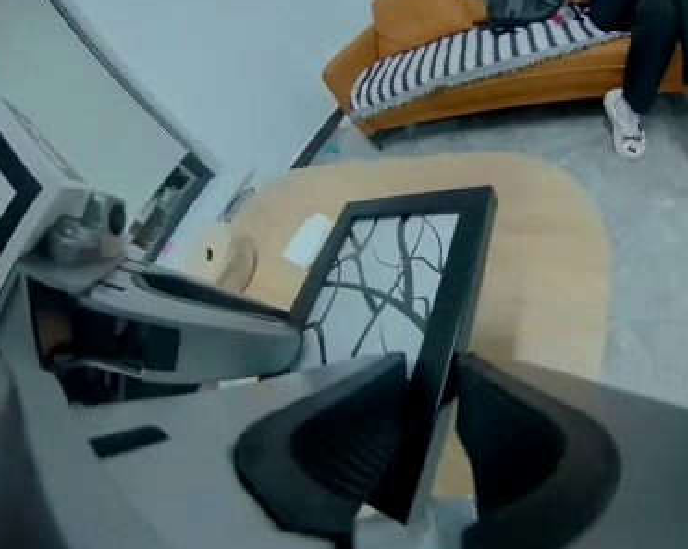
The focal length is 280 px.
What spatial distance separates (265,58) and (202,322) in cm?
191.9

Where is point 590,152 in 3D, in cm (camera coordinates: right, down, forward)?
(83.9, -40.8, 64.7)

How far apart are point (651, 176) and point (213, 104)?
2.02 meters

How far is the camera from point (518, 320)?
268 mm

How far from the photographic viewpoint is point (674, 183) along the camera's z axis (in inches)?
16.48

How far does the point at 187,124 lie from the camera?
1331mm

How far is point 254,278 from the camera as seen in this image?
2.162 ft

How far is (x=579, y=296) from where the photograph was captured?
22.9 centimetres

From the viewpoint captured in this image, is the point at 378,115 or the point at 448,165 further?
the point at 378,115

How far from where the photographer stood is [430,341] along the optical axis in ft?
0.38

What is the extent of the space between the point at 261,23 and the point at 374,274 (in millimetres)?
1997

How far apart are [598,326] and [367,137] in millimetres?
1656

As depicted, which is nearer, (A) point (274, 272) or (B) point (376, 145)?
(A) point (274, 272)

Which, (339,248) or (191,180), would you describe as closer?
(339,248)

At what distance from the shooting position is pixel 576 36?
45.6cm

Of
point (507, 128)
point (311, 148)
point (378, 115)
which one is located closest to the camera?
point (507, 128)

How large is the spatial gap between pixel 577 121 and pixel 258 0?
1.93 metres

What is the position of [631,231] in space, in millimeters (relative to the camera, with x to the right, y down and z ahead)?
(781, -85, 497)

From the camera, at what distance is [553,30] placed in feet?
1.70

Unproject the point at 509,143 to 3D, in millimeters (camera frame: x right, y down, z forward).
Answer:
(649, -526, 896)

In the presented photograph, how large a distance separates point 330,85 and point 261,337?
51.00 inches

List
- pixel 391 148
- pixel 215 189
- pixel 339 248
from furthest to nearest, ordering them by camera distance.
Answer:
pixel 215 189 > pixel 391 148 > pixel 339 248

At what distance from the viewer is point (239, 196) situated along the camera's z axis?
1571 millimetres
